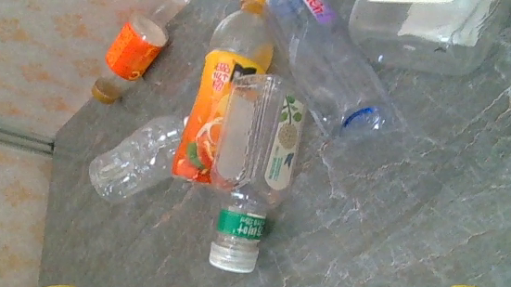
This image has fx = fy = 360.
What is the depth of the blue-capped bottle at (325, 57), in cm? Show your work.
Real span ~ 5.0 cm
Edge pixels: (293, 75), (352, 43)
Span in pixels = sqrt((352 - 293)**2 + (75 - 43)**2) = 67 px
Distance = focal length * real span / span in pixels = 360 * 5.0 / 67 = 26.9 cm
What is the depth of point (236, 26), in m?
0.35
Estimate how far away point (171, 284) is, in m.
0.40
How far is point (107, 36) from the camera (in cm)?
58.2
